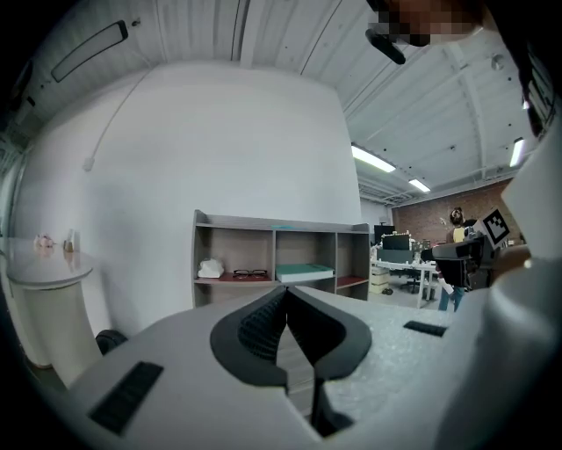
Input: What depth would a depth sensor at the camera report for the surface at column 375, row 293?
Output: 236.9 cm
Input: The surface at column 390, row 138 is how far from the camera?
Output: 164.3 cm
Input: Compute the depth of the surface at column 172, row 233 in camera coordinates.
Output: 50.9 cm
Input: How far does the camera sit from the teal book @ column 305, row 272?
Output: 50.5 cm
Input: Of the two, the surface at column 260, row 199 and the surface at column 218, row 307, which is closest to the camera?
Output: the surface at column 218, row 307
